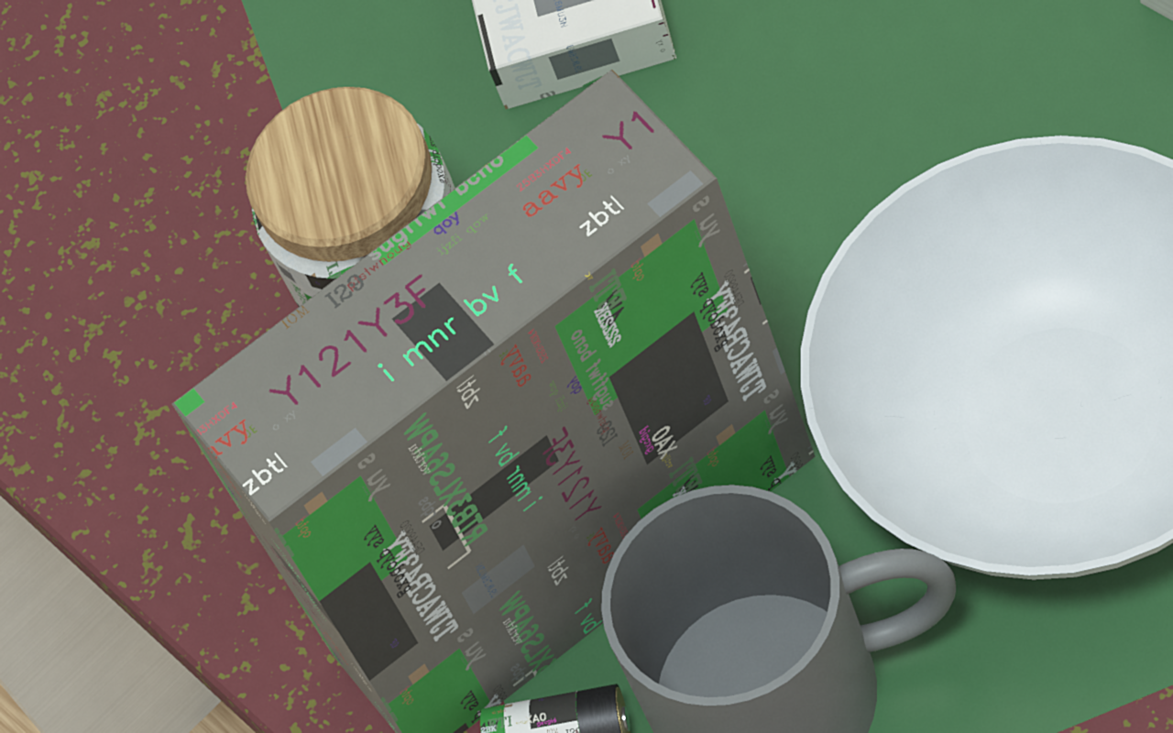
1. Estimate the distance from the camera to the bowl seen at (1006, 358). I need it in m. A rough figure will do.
1.5 meters, roughly.
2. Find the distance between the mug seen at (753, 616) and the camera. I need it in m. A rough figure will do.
I'd say 1.5 meters.
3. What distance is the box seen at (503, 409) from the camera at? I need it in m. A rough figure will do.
Somewhere near 1.4 meters.
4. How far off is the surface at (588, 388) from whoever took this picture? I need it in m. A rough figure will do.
Close to 1.4 meters.
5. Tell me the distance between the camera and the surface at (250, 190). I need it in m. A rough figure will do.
Looks like 1.5 meters.
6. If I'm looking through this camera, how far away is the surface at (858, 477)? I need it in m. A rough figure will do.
About 1.5 meters from the camera.
